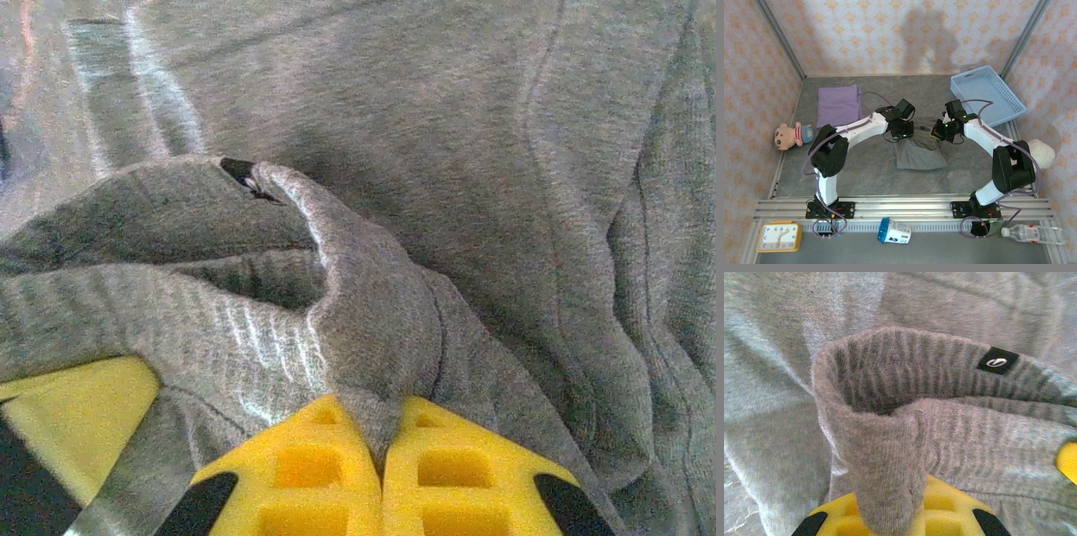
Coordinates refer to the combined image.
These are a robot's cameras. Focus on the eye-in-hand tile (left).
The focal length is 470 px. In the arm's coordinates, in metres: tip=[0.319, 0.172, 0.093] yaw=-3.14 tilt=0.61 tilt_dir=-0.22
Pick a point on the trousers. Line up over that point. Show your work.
Trousers: at (367, 311)
Spot straight below the gripper: (439, 370)
Offset right in the image ≈ -0.006 m
Offset up in the image ≈ 0.022 m
Image right, in the arm's axes = (cos(yaw), sin(yaw)) = (cos(-3.14), sin(-3.14)) = (-1.000, -0.002)
Image up, in the arm's axes = (-sin(yaw), cos(yaw)) = (0.002, -1.000)
Move = offset right × image right + offset up × image up = -0.006 × (-1.000, -0.002) + 0.022 × (0.002, -1.000) = (0.006, -0.022) m
Goal = tip + move = (0.319, 0.172) + (0.006, -0.022) = (0.325, 0.150) m
Distance to move = √(0.006² + (-0.022)²) = 0.023 m
Lined up to begin with (within 0.02 m)? 0.023 ≥ 0.02, so no
